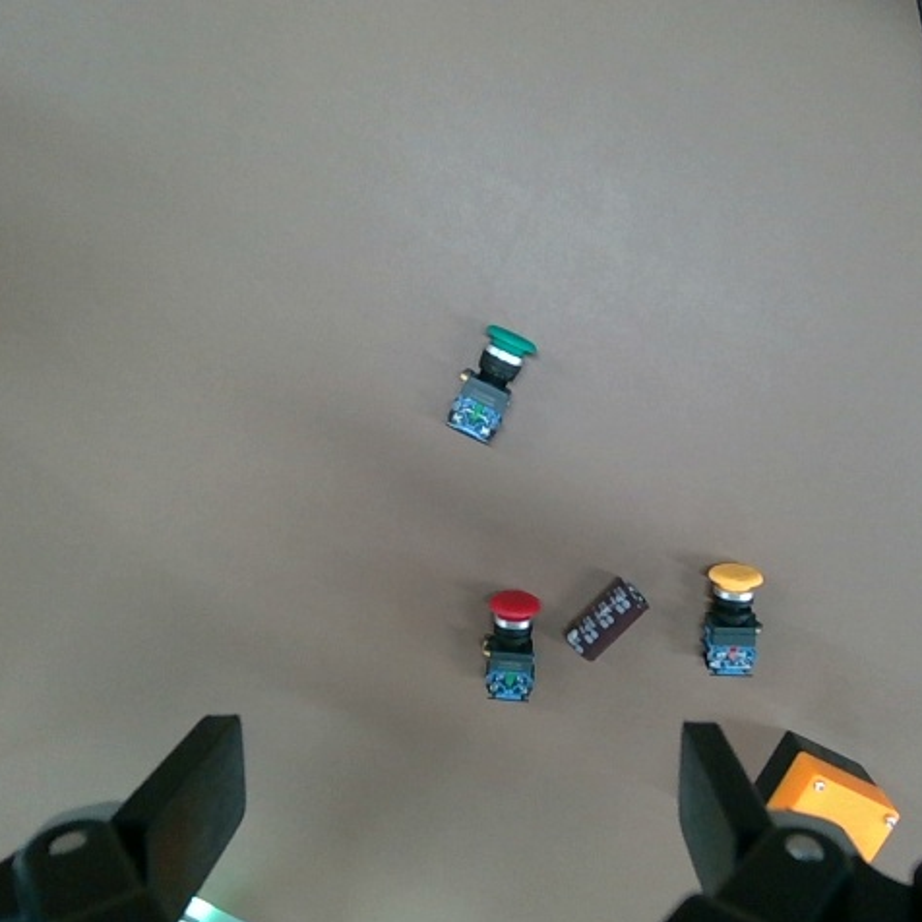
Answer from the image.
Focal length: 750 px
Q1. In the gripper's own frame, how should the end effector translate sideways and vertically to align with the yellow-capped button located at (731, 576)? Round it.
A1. 17 centimetres right; 6 centimetres down

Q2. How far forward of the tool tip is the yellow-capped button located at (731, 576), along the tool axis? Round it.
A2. 38 centimetres

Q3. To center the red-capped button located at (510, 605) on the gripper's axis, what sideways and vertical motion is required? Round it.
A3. 1 centimetre right; 9 centimetres down

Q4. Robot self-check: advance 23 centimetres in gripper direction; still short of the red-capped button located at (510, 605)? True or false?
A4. true

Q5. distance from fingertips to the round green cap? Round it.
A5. 39 centimetres

